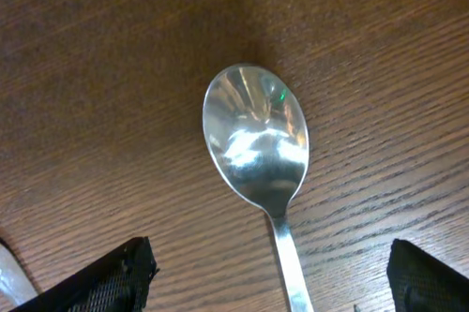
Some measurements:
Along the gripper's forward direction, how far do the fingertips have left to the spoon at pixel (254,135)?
50 millimeters.
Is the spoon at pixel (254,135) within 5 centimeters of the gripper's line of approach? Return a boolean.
True
